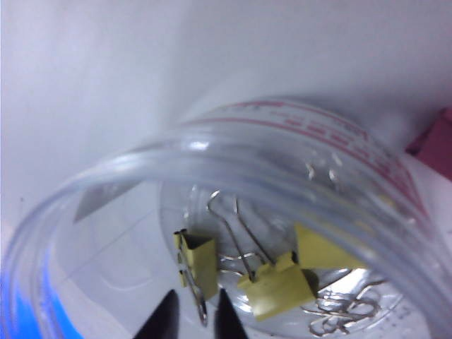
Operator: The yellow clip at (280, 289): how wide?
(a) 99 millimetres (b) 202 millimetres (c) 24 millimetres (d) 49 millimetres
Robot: (c)
